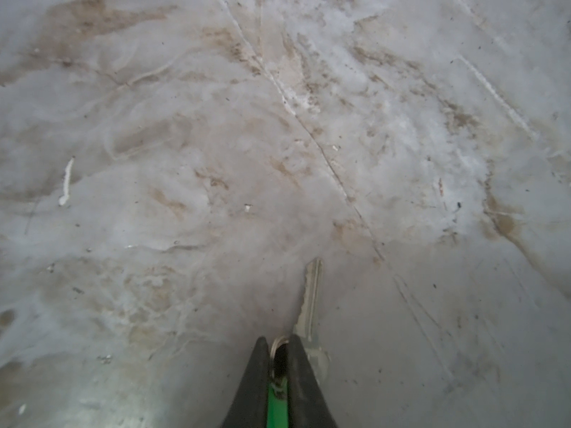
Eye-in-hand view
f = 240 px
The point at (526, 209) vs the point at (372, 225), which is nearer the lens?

the point at (372, 225)

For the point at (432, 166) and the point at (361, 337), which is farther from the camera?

the point at (432, 166)

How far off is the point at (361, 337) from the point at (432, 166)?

approximately 9.2 centimetres

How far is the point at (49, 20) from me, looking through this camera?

approximately 10.4 centimetres

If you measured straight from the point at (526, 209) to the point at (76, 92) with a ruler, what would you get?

approximately 23.7 centimetres

